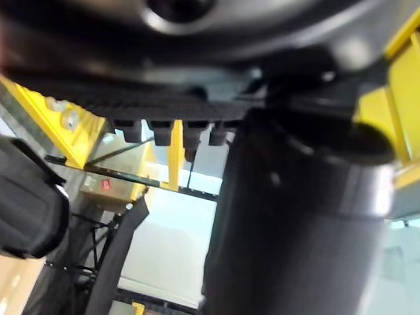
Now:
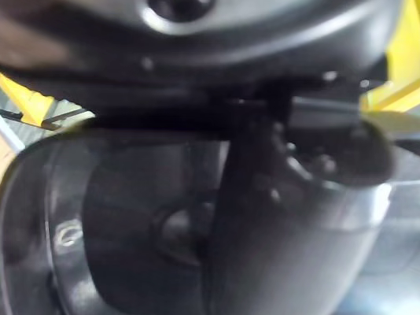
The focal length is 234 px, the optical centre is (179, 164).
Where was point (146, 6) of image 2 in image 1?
moved
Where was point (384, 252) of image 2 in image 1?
out of view
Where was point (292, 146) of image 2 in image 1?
moved
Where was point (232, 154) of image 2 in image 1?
moved
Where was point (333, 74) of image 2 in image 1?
on the gripper
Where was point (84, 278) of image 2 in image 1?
out of view
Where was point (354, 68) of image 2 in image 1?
on the gripper
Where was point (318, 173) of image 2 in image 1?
on the gripper
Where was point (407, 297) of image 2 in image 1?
out of view
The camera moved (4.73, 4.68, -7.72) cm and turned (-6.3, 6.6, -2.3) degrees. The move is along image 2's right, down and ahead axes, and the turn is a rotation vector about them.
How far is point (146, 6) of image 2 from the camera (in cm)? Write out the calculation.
Match in image 1: it moved, so can't triangulate
Depth by eye ≈ 4.2 cm
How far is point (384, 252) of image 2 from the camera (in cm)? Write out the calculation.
Match in image 1: out of view, so can't triangulate
Depth by eye ≈ 11.8 cm
